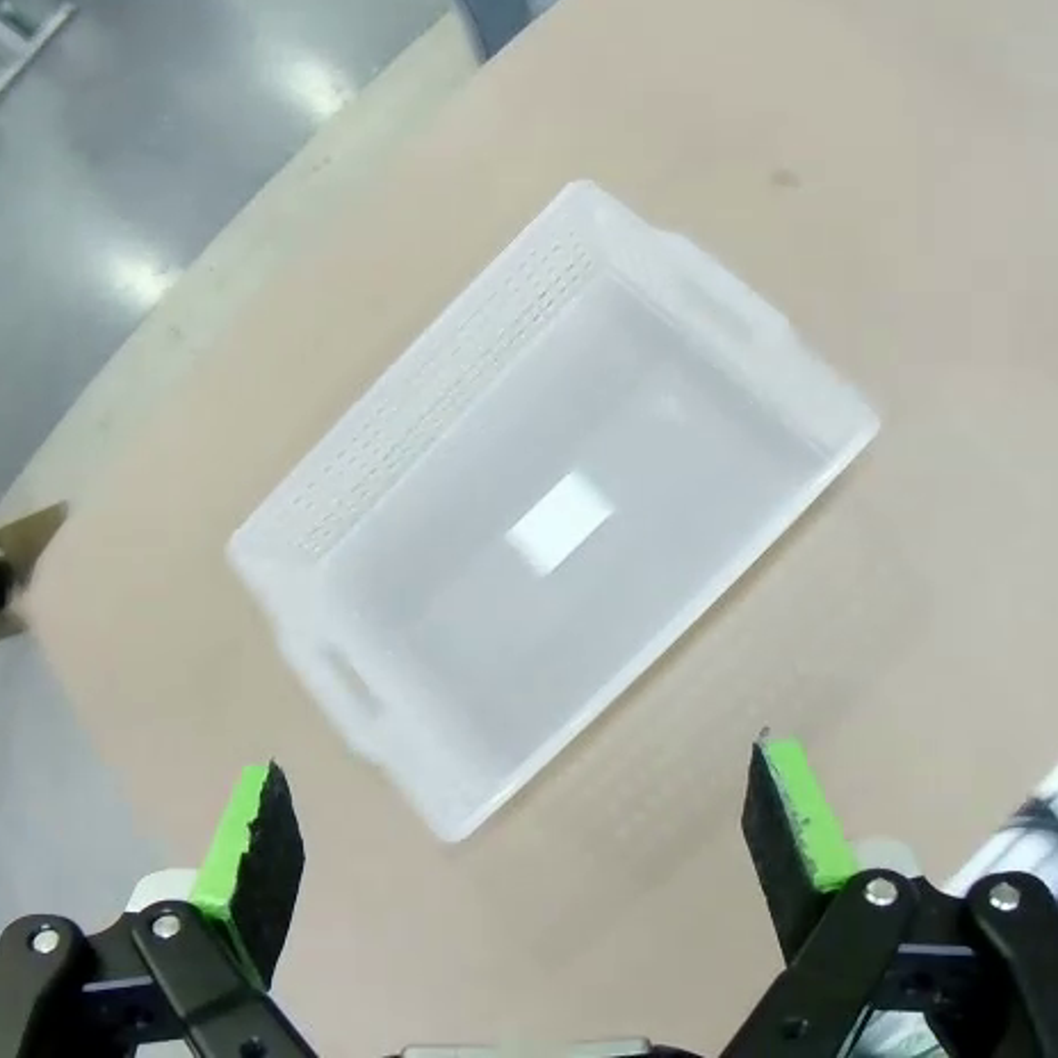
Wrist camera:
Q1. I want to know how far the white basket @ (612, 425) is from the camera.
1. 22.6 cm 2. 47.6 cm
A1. 2

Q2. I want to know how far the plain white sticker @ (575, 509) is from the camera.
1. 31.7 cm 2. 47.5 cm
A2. 2

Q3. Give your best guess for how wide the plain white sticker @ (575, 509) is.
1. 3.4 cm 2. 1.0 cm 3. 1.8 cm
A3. 1

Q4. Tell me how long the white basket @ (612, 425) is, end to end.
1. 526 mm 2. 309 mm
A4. 2

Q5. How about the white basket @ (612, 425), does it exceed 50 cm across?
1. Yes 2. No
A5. 2

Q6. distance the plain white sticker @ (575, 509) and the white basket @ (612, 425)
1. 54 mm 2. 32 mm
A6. 1

